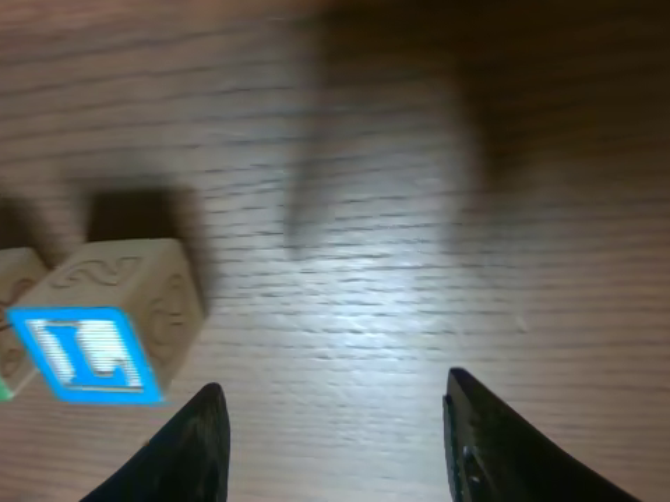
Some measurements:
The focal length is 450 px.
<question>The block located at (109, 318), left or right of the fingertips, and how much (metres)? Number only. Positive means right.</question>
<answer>-0.046</answer>
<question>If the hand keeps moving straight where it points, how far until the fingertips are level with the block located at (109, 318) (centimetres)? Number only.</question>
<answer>1.1</answer>
